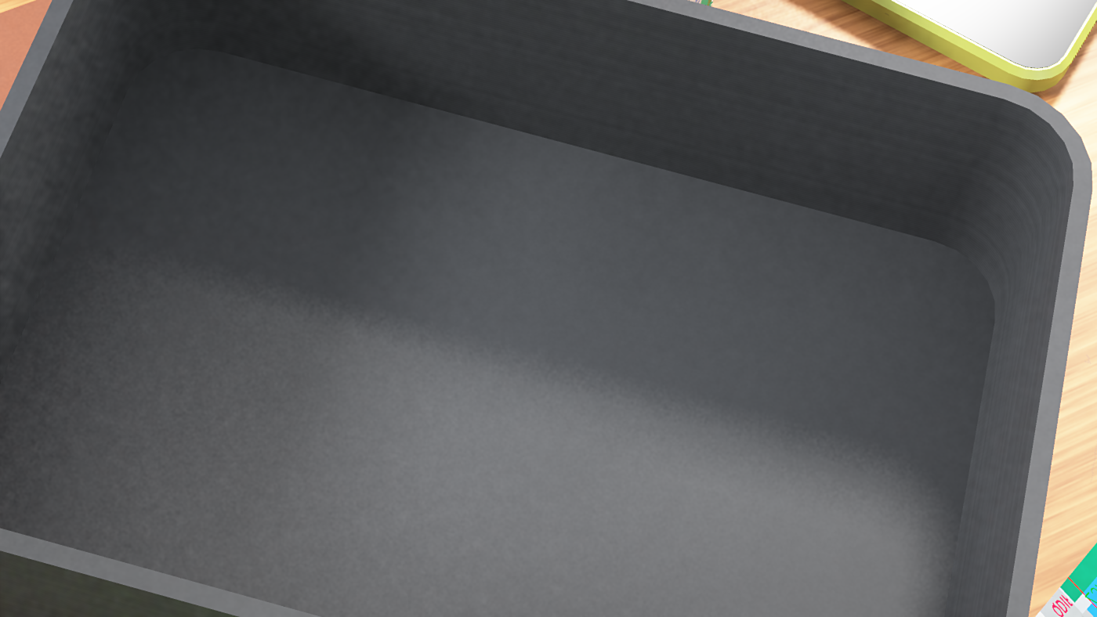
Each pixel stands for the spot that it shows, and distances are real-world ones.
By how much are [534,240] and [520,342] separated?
0.02 metres

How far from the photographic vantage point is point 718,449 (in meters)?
0.43

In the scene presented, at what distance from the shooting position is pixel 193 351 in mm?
426

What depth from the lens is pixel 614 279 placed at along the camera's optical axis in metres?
0.44

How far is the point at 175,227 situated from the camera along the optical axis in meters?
0.44

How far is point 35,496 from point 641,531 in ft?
0.38

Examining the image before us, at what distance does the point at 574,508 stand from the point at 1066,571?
99 mm

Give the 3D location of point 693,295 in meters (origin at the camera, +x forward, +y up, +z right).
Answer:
(0.443, 0.003, 0.030)

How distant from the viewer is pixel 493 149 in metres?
0.46

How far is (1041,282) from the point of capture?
0.41m

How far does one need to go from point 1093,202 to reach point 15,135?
0.23 meters

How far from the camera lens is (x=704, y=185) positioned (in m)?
0.46

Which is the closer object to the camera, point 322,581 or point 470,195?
point 322,581

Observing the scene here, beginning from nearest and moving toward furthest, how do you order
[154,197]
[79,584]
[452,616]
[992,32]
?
[79,584], [452,616], [154,197], [992,32]

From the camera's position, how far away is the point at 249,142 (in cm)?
45.1

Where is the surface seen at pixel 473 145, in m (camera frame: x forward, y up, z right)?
(0.456, 0.035, -0.016)

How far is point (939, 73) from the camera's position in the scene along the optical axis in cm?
41.0

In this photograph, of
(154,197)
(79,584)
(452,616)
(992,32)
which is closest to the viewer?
(79,584)

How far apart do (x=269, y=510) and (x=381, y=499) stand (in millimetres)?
22

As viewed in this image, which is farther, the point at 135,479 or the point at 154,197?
the point at 154,197

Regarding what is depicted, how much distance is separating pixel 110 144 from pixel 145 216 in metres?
0.02

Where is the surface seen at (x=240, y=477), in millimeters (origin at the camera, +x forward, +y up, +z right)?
(414, -33, -60)
